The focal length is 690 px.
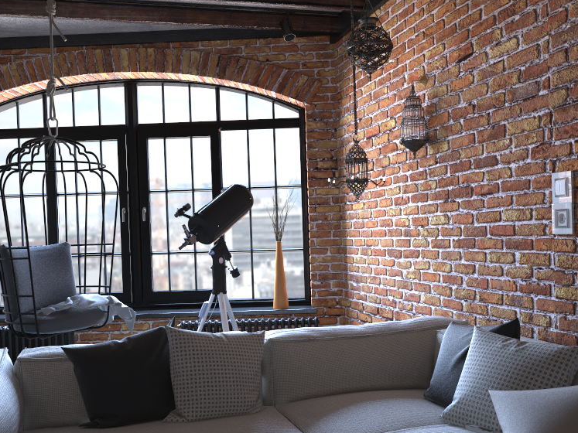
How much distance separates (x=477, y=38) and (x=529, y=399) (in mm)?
1986

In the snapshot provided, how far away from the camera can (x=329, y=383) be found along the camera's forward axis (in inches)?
119

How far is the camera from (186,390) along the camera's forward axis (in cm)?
265

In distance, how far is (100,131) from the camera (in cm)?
570

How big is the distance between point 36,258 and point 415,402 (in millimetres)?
2498

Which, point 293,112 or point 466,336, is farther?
point 293,112

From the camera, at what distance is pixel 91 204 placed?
4213 centimetres

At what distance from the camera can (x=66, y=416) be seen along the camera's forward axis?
2729 millimetres

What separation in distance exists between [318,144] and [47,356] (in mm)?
3087

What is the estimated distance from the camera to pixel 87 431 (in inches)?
100

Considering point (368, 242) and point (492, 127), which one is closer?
point (492, 127)

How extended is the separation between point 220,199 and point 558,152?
7.70ft

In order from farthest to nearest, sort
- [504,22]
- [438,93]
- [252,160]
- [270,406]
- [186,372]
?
[252,160] > [438,93] > [504,22] > [270,406] > [186,372]

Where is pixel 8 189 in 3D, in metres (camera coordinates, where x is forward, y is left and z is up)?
(40.73, 16.65, 1.63)

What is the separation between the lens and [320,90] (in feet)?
17.7

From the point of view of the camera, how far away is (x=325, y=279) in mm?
5372

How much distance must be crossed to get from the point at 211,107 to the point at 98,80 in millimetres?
38375

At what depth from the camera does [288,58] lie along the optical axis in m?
5.42

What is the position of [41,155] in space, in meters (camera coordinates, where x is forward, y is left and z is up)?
(41.40, 14.93, 3.65)

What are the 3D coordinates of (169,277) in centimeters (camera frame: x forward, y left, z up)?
(568, 99, -51)

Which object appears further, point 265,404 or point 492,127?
point 492,127

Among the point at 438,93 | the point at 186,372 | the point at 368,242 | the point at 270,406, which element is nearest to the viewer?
the point at 186,372

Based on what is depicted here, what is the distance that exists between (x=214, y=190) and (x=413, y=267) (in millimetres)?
2094
